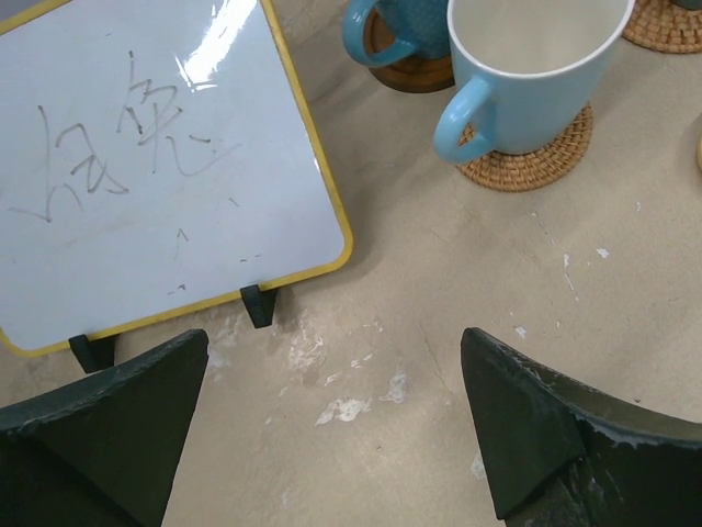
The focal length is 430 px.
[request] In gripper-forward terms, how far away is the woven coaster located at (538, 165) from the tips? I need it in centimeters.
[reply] 16
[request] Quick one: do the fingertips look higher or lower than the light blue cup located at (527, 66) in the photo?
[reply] lower
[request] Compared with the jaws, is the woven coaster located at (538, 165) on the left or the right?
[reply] right
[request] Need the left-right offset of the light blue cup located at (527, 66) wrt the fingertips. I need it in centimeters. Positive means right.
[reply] +12
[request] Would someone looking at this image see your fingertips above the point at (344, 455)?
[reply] yes
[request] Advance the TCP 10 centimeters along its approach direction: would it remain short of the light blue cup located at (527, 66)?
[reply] yes
